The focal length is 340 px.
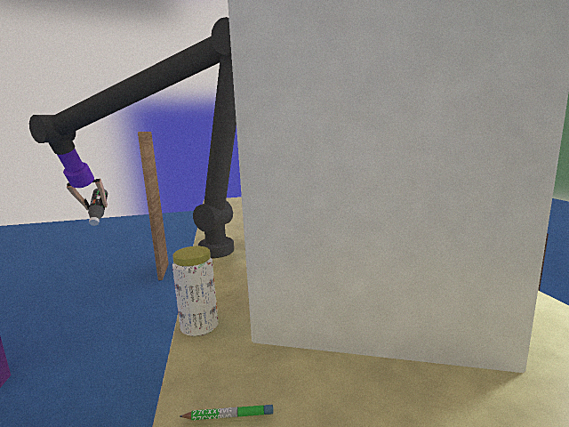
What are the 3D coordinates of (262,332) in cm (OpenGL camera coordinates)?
(-3.6, -19.8, -56.6)

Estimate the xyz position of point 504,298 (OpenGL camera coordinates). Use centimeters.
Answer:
(30.1, -11.6, -46.3)

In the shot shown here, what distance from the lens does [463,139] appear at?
0.427 metres

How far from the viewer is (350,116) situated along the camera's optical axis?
1.479 feet

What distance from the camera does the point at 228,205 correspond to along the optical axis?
998 mm

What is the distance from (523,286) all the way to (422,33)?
0.353 m

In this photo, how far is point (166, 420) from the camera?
16.79 inches

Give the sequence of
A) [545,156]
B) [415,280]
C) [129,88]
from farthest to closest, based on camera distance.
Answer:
[129,88] > [415,280] > [545,156]

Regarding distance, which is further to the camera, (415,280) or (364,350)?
(364,350)

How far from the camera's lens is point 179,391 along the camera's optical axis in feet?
1.551

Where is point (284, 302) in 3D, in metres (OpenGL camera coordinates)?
(-0.001, -0.143, -0.543)

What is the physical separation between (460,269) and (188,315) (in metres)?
0.434

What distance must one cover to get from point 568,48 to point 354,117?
0.244m

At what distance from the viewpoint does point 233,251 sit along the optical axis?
1.004 metres

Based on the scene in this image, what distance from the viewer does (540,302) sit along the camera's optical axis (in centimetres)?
66.7

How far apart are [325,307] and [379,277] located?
0.096 meters

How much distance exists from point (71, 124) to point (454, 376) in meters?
1.076

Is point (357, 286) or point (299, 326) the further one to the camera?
point (299, 326)

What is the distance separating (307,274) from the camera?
0.521 m

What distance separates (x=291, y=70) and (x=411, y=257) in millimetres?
306

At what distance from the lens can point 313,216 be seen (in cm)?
49.7

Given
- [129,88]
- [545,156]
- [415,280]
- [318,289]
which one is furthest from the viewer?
[129,88]
